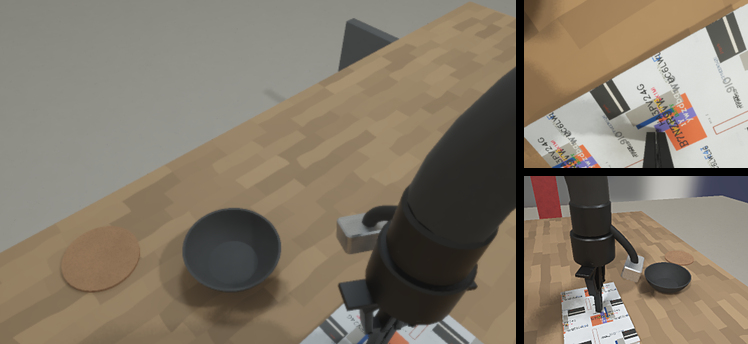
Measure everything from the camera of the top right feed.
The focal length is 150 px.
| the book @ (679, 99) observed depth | 106 millimetres. |
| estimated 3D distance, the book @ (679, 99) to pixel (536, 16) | 115 millimetres. |
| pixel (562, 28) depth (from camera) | 115 millimetres. |
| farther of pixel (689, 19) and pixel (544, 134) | Pixel (544, 134). |
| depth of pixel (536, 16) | 115 millimetres. |
